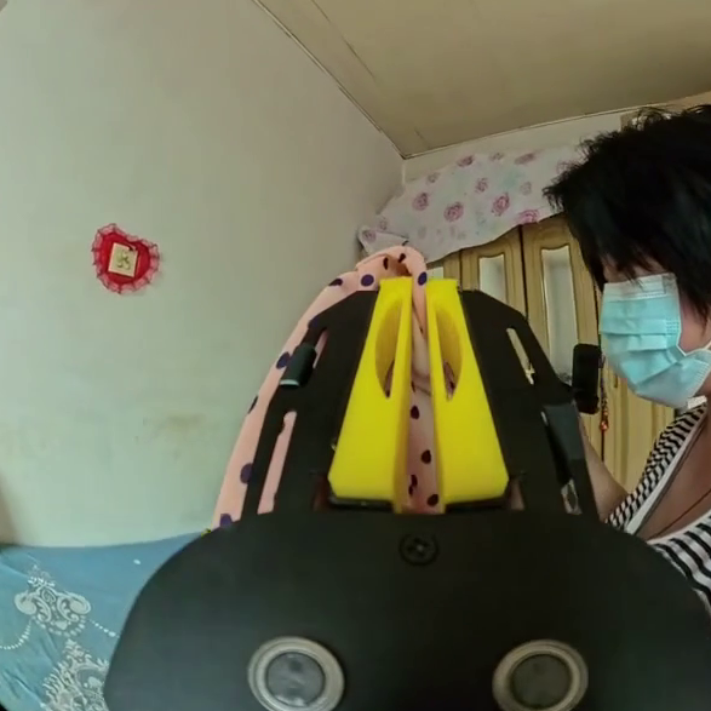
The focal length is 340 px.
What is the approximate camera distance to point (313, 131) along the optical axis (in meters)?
1.88

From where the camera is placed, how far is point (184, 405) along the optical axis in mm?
1471

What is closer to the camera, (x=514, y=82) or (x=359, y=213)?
(x=514, y=82)

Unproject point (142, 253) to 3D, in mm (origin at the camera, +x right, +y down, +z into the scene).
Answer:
(-902, -373, 1239)

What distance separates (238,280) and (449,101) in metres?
1.87

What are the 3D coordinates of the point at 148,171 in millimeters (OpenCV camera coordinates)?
(-912, -710, 1166)

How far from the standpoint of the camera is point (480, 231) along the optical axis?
188.8 cm

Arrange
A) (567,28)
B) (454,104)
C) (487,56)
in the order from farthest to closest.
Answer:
(454,104), (487,56), (567,28)

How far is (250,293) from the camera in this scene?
172.0cm

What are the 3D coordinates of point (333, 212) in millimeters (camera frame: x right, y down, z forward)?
(-169, -953, 2166)

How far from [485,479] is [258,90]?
212.3 centimetres

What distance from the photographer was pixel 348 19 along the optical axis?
4.207 ft

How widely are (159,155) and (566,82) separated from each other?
8.045ft

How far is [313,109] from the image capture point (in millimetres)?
1844

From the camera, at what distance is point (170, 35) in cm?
99.7

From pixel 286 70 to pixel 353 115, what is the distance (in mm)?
712

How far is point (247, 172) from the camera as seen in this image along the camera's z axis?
157.1cm

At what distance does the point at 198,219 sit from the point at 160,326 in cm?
50.4

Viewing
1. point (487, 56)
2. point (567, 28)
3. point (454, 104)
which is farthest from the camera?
point (454, 104)

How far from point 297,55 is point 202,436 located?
227.5 centimetres

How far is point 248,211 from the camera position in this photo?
1630 mm

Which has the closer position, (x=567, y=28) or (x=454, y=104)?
(x=567, y=28)

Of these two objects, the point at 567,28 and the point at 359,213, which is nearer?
the point at 567,28
